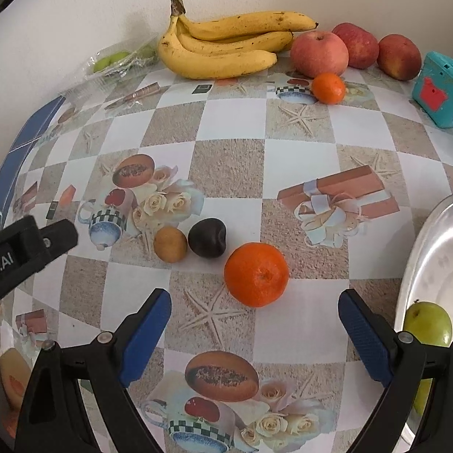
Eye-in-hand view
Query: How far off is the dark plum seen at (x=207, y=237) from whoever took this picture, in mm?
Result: 146 mm
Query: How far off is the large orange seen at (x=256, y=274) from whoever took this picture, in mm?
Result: 124 mm
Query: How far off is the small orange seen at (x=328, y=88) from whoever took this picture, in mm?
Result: 181 mm
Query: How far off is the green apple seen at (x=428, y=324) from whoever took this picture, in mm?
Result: 100 mm
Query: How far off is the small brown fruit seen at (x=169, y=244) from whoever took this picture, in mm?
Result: 148 mm
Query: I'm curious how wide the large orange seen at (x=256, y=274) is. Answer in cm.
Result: 3.9 cm
